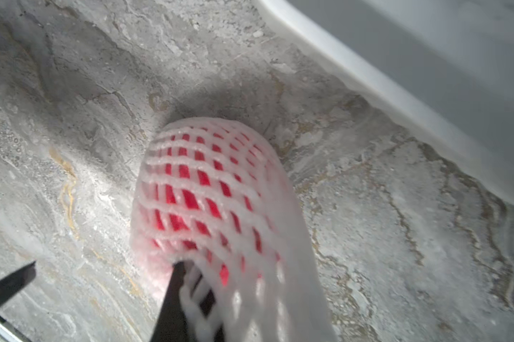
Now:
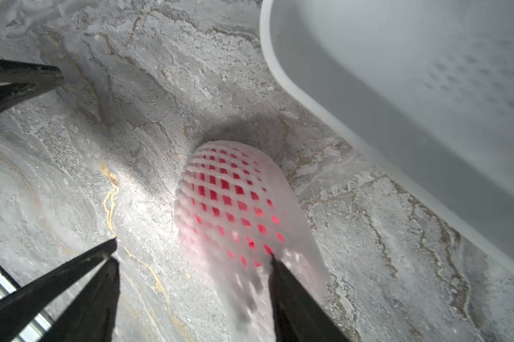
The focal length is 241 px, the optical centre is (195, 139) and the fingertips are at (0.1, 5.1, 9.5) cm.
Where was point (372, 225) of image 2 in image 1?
[393, 204]
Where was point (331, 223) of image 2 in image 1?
[340, 204]
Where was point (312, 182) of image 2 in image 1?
[316, 155]
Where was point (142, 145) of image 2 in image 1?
[98, 122]
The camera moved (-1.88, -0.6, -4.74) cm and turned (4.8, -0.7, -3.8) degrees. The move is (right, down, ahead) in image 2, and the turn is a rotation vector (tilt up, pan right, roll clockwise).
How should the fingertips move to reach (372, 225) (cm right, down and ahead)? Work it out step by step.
Same point in image 1: (393, 204)
Lens distortion: small
With the camera's turn undone = (393, 204) rotated by (-4.8, 0.7, 3.8) degrees = (398, 241)
Parallax in x = 398 - 372 = 26 px
Pixels from centre = 398 - 195 = 203 px
Depth = (focal length * move right - pixels from centre * move ahead) / parallax = (241 * (-1.88) - 203 * (-4.74)) / 26 = (-453.08 - (-962.22)) / 26 = 509.14 / 26 = 19.6 cm
Right of the camera ≈ 14.5 cm
Down from the camera ≈ 6.6 cm
Offset = (right, down, depth) - fingertips = (14.5, 6.6, 19.6) - (0.1, 5.1, 9.5) = (14.4, 1.5, 10.1) cm
Between the fingers? no
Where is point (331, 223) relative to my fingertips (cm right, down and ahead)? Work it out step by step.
Same point in image 1: (340, 204)
Lens distortion: small, but non-square pixels can throw off triangulation
Depth ≈ 20.2 cm
Right of the camera ≈ 11.4 cm
Down from the camera ≈ 6.6 cm
Offset = (right, down, depth) - fingertips = (11.4, 6.6, 20.2) - (0.1, 5.1, 9.5) = (11.3, 1.5, 10.7) cm
Between the fingers? no
